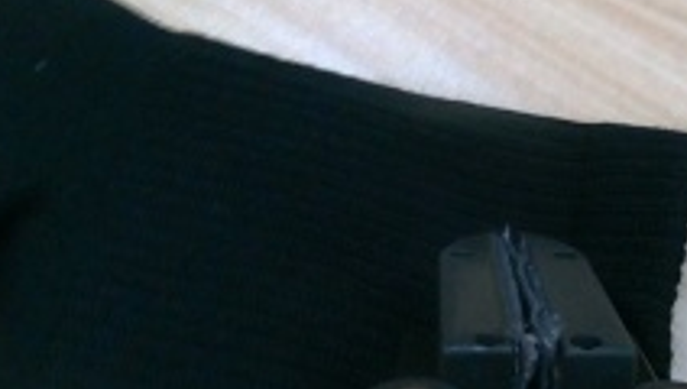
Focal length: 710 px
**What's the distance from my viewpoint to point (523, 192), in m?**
I'd say 0.103 m.

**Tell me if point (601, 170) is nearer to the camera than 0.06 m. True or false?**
False

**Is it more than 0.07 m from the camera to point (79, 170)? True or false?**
True

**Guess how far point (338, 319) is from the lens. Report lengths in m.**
0.094 m from the camera.

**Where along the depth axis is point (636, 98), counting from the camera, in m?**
Looks like 0.131 m.

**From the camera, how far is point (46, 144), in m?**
Estimated at 0.115 m.

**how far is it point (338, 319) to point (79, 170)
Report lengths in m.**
Around 0.047 m.

